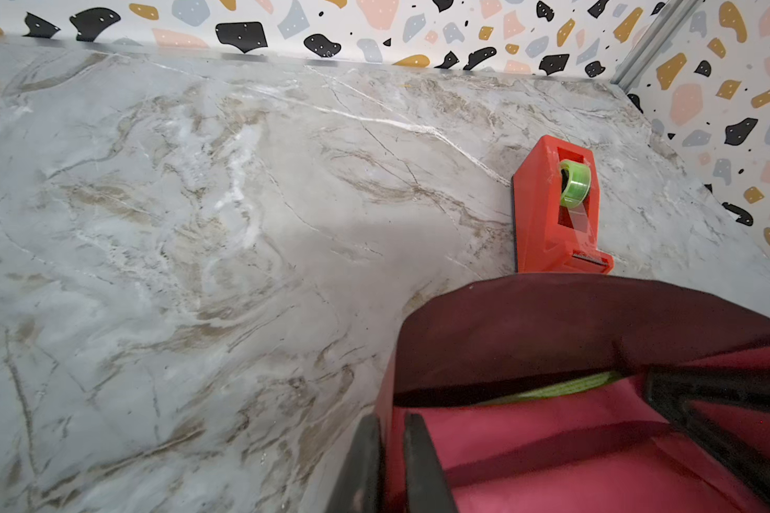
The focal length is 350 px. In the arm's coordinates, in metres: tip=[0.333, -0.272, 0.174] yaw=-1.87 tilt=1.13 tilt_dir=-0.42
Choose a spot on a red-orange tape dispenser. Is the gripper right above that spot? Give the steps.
Red-orange tape dispenser: at (560, 211)
Where the gripper would land: (326, 488)
Error right in the picture ≈ 0.189 m
Error up in the picture ≈ 0.199 m
Picture right, in the arm's axes = (cos(yaw), sin(yaw)) = (cos(-1.87), sin(-1.87)) = (-0.295, -0.956)
Picture up, in the arm's axes = (-sin(yaw), cos(yaw)) = (0.956, -0.295)
Move = error right × picture right + error up × picture up = 0.189 × (-0.295, -0.956) + 0.199 × (0.956, -0.295) = (0.134, -0.239) m
Target = tip + move = (0.333, -0.272) + (0.134, -0.239) = (0.467, -0.511) m
Length of the move = √(0.134² + (-0.239)²) = 0.274 m
Lined up (within 0.02 m)? 0.274 ≥ 0.02, so no
